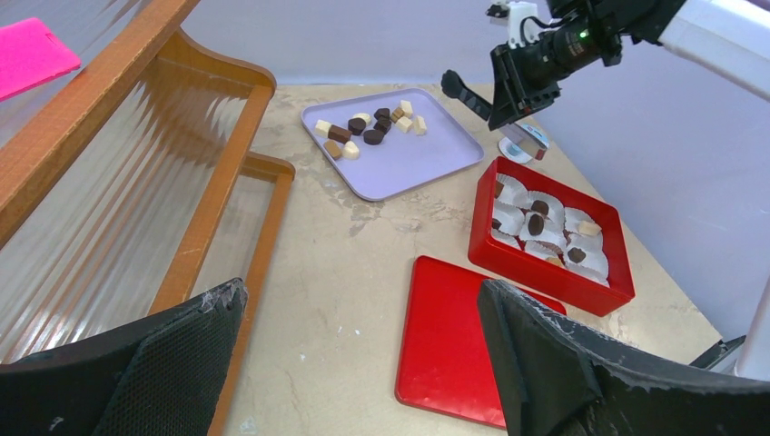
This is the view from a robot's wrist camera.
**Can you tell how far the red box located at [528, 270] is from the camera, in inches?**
22.4

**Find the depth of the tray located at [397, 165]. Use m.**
0.666

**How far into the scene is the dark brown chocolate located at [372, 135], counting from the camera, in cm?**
67.4

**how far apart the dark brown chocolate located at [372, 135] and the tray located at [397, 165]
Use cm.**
6.8

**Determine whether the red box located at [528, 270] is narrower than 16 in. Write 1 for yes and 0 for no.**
1

